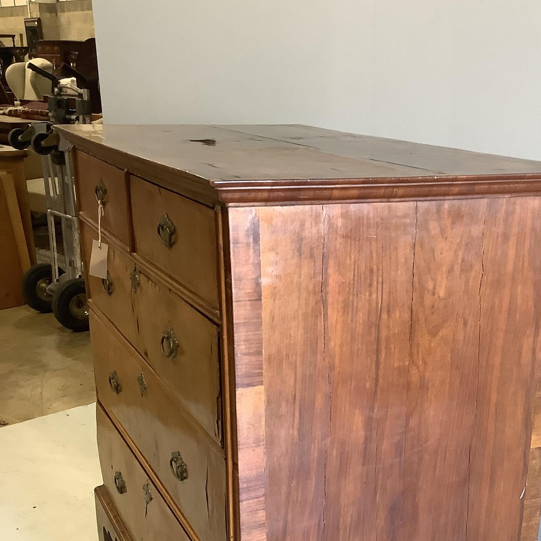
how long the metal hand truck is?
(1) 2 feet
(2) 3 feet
2
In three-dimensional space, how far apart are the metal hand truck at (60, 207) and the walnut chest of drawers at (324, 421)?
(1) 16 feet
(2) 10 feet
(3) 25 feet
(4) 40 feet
2
